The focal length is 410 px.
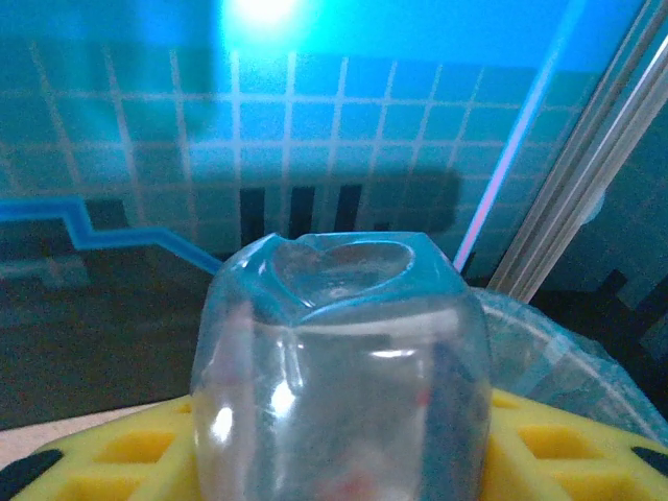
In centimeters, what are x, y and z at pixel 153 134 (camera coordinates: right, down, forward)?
(-12.6, -8.4, 28.2)

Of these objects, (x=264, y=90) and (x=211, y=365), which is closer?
(x=211, y=365)

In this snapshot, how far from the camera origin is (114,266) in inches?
13.56

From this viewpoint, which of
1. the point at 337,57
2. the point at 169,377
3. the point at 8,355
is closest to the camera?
the point at 337,57

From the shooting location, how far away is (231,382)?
6.0 cm

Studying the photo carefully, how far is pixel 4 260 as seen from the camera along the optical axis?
31.2 centimetres

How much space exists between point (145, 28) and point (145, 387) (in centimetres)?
37.8

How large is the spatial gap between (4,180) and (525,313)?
36.4 cm

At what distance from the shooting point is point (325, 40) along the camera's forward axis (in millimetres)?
270

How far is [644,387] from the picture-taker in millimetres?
372

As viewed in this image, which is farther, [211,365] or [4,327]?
[4,327]

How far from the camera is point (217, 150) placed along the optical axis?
0.992 ft

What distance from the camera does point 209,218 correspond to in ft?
1.117

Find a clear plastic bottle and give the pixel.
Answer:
[340,376]

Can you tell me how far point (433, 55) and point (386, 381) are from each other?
29.7cm

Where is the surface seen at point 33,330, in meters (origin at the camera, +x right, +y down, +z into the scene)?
(-0.272, 0.068, 0.364)

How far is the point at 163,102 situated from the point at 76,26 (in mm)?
59

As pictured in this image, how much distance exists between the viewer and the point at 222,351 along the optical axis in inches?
2.49
